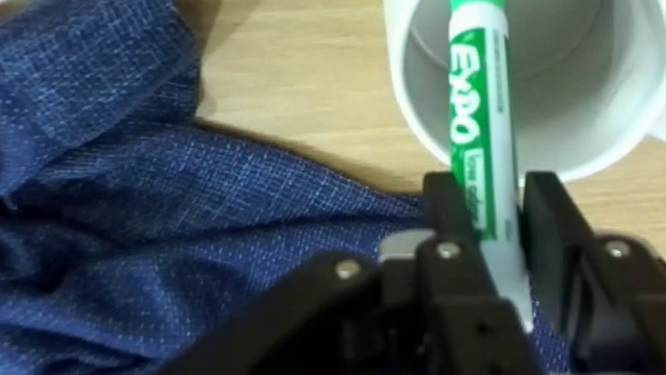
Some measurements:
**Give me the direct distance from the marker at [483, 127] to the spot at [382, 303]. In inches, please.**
2.9 inches

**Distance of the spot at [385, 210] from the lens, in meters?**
0.354 meters

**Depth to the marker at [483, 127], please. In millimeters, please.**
179 millimeters

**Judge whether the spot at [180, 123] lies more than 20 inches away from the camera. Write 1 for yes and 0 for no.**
0

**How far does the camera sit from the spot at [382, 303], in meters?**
0.121 meters

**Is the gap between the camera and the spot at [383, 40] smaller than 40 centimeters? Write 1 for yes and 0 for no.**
1

